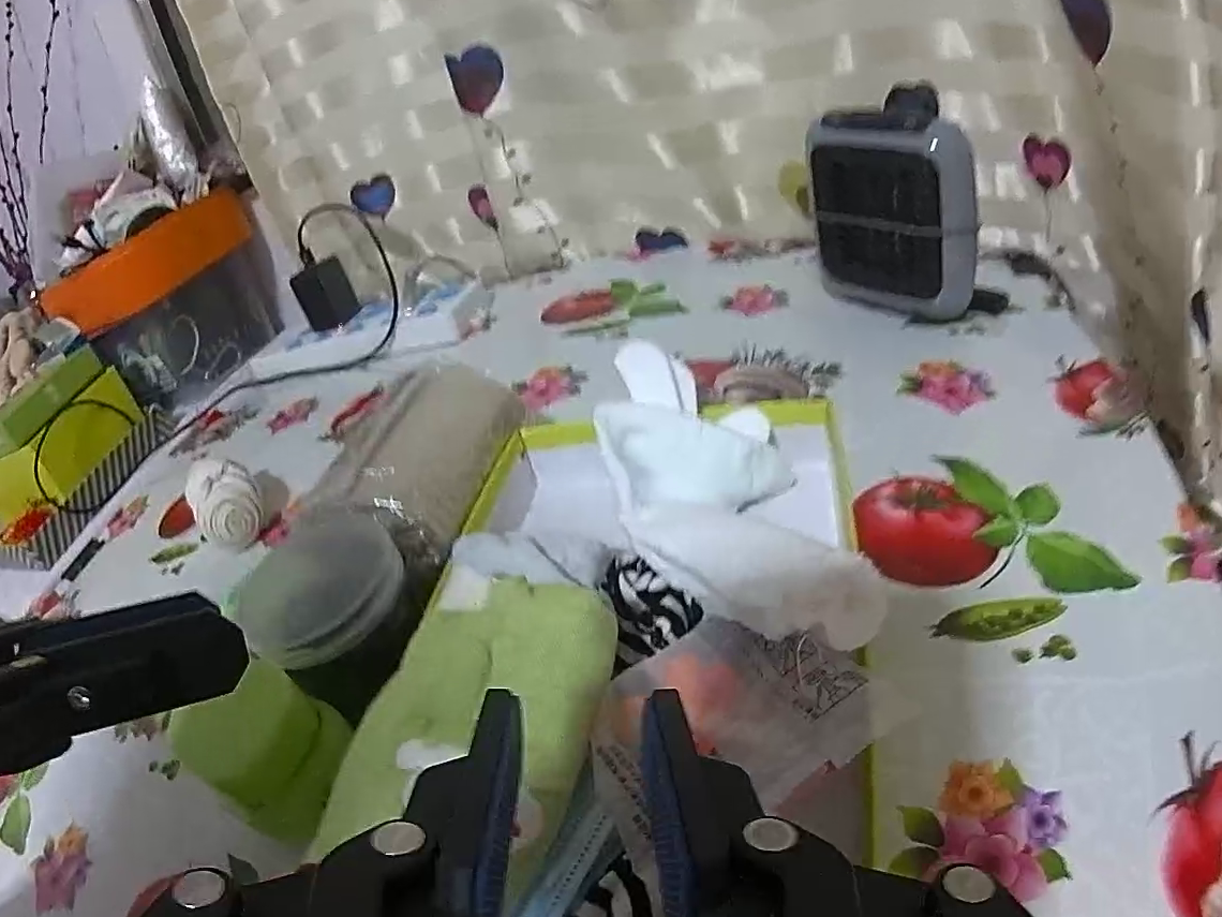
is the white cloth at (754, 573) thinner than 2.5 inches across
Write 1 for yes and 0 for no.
1

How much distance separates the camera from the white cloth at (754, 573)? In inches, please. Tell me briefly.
The camera sees the white cloth at (754, 573) at a depth of 7.1 inches.

